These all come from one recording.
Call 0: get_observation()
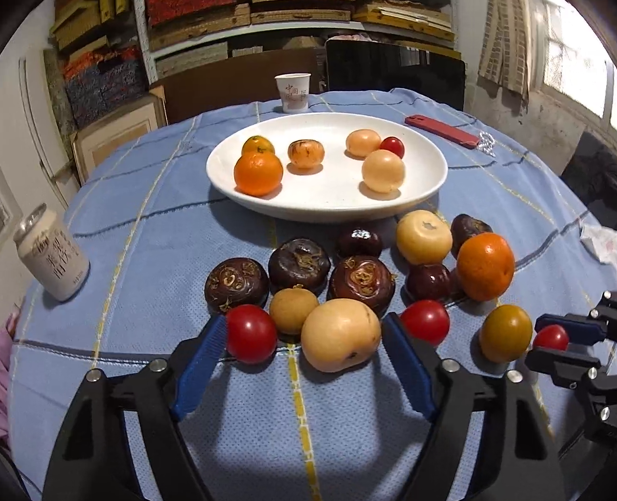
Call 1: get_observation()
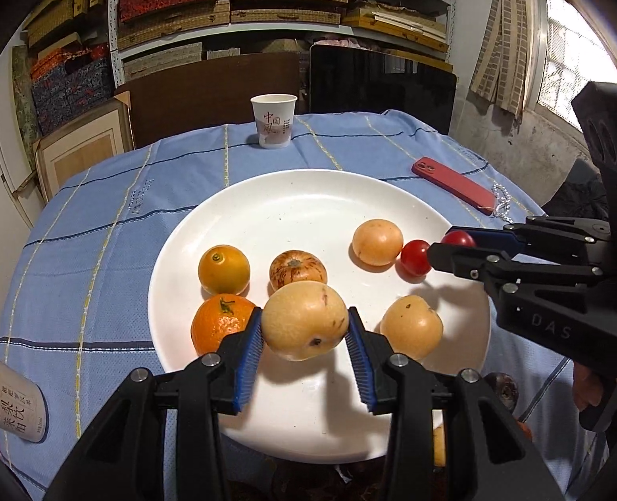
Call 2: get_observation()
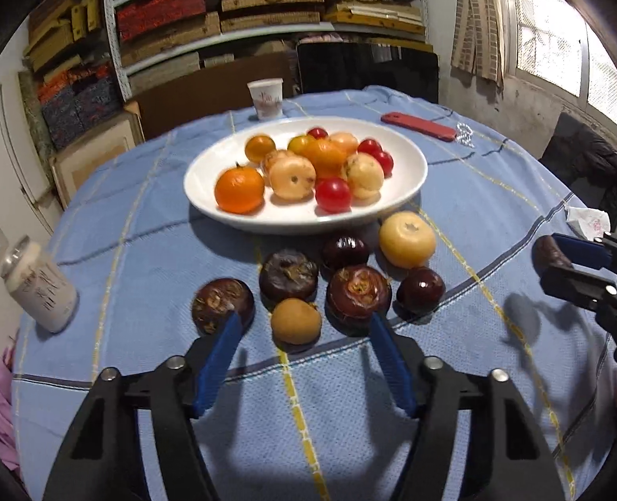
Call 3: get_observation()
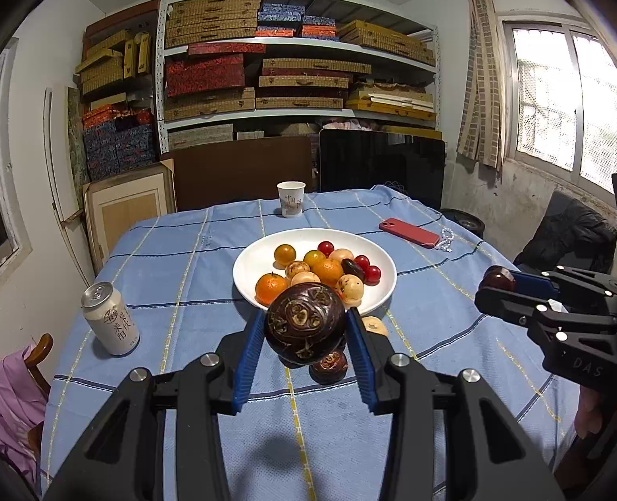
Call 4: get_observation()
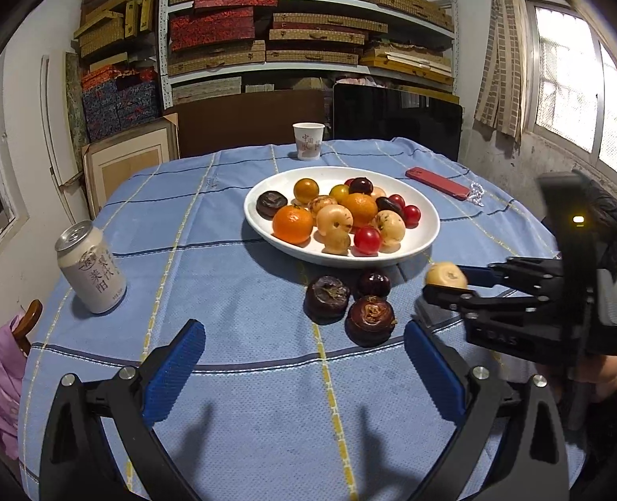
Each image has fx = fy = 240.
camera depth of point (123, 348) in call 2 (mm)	135
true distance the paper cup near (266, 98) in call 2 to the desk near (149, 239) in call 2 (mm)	359
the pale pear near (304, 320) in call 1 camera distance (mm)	96
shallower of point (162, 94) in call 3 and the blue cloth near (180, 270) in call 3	blue cloth near (180, 270) in call 3
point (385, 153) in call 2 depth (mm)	235
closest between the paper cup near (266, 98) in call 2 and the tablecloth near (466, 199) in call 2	tablecloth
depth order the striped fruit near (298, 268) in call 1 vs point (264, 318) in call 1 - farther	striped fruit near (298, 268) in call 1
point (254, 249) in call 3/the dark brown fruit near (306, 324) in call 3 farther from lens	point (254, 249) in call 3
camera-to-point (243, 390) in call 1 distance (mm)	70
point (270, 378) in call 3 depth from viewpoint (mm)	245
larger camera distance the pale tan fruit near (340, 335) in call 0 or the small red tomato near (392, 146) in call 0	small red tomato
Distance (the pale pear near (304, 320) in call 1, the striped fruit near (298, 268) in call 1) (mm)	61
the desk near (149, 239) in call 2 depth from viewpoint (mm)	218
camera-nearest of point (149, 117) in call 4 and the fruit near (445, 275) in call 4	fruit near (445, 275) in call 4
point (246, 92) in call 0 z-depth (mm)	1035
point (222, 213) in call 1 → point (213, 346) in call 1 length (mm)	135
